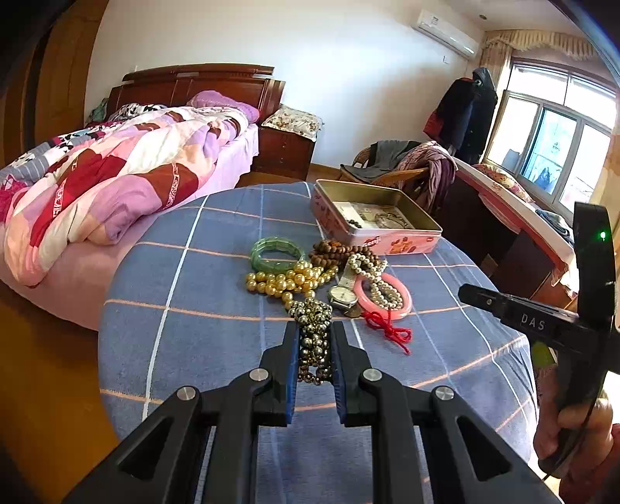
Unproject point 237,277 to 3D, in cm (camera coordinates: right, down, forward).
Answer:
(-8.1, 1.0, 24.7)

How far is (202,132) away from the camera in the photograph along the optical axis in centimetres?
77.9

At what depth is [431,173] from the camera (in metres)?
1.049

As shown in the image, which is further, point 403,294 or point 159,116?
point 159,116

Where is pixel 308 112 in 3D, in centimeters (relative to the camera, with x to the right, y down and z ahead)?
(-4.1, -158.3, 206.5)

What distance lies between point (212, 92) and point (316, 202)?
211.0cm

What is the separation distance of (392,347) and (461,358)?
0.096m

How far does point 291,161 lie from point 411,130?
1.431 metres

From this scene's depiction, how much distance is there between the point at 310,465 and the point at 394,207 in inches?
18.89

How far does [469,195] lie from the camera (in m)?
1.314

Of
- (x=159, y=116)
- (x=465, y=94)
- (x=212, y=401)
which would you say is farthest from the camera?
(x=465, y=94)

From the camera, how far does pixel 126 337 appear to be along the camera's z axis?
148 millimetres

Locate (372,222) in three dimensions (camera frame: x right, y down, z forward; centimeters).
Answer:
(10.8, -8.1, 41.7)

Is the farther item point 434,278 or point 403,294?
point 434,278

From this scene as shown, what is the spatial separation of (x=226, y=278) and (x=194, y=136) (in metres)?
0.805

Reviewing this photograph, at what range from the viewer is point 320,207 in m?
0.369

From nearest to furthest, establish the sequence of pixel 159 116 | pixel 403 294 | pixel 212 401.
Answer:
pixel 212 401 < pixel 403 294 < pixel 159 116

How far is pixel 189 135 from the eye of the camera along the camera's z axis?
73.2cm

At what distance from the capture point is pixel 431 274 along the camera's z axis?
1.134 ft

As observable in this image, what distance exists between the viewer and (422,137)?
2258mm

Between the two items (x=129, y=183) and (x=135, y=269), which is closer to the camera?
(x=135, y=269)

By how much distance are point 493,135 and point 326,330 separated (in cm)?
302.9

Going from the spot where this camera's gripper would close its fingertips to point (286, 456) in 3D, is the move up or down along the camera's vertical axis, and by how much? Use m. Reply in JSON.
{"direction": "down", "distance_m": 0.091}

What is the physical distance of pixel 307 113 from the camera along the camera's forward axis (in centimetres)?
198.1

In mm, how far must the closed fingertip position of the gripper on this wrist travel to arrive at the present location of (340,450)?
98

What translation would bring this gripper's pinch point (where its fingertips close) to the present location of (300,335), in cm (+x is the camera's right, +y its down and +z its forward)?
(-0.5, -0.4, -2.4)

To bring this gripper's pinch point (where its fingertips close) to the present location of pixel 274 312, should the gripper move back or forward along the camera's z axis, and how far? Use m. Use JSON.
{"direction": "forward", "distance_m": 0.096}
